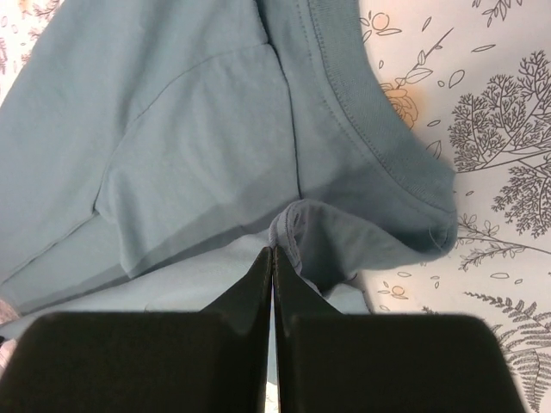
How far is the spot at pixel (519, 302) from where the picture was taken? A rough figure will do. Depth: 19 centimetres.
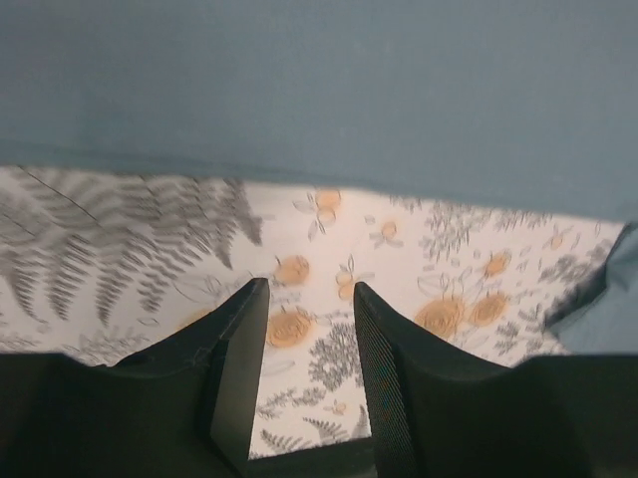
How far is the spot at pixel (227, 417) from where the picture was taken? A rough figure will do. Depth: 8 centimetres.
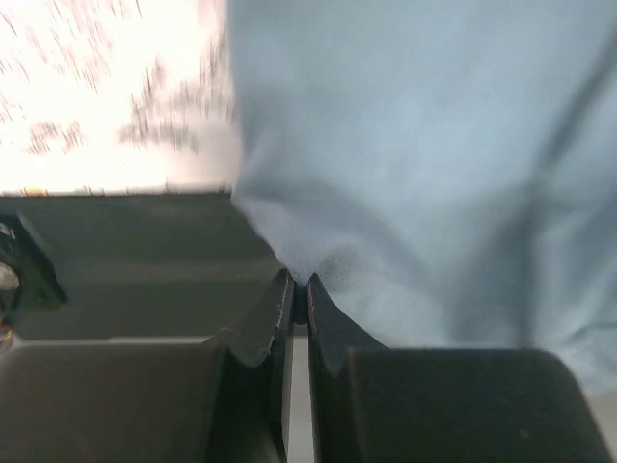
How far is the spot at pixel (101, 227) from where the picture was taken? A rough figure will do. Depth: 19 centimetres.
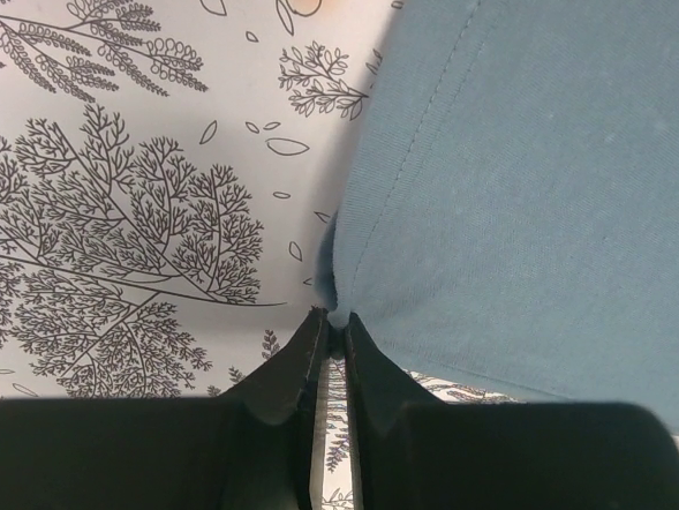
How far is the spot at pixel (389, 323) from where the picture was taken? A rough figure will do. Depth: 15 centimetres.
